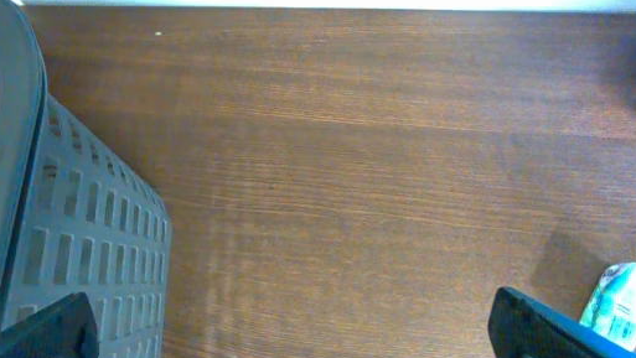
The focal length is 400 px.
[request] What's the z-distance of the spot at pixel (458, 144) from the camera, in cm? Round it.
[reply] Looks like 44 cm.
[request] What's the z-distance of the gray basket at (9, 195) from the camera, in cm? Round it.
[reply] Looks like 16 cm.
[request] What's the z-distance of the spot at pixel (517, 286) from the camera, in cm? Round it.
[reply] Looks like 40 cm.
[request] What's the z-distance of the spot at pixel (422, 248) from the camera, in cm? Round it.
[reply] Looks like 41 cm.
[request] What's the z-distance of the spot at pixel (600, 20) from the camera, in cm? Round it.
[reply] Looks like 47 cm.
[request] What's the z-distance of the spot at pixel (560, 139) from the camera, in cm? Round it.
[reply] Looks like 44 cm.
